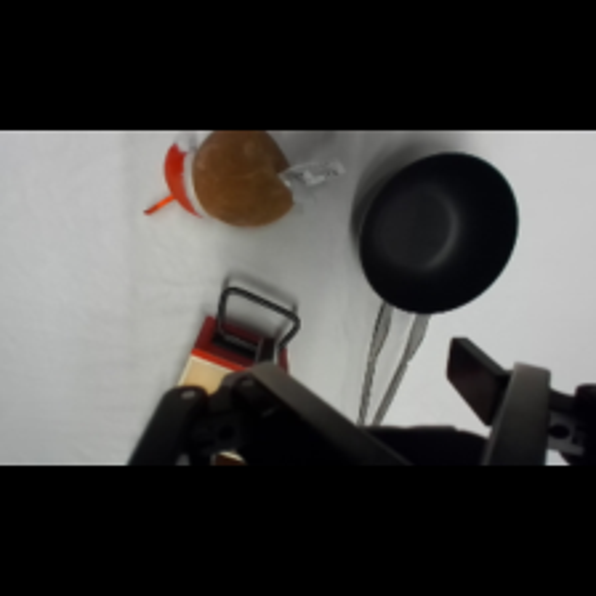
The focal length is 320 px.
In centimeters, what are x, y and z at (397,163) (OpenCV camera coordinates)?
(11.6, -16.4, 38.0)

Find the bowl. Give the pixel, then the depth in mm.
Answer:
[437,230], 401 mm

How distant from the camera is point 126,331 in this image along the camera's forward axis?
42.3 cm

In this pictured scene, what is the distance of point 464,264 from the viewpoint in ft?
1.308

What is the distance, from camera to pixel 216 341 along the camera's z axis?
1.238ft

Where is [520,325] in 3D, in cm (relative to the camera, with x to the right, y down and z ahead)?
(32.3, 3.5, 47.0)

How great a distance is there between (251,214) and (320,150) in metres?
0.120

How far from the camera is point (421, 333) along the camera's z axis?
0.459 meters

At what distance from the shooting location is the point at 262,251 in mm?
402

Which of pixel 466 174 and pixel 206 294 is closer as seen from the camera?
pixel 466 174

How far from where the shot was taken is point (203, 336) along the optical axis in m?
0.374

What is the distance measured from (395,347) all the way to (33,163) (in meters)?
0.492

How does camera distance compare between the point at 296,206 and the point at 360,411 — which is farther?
the point at 360,411

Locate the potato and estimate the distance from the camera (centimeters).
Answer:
(243, 176), 29.8 centimeters

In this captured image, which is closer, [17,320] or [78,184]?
[78,184]

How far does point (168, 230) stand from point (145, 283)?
0.076 m

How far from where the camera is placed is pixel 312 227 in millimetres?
397

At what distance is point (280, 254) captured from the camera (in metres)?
0.405

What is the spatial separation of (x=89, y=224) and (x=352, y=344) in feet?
1.193
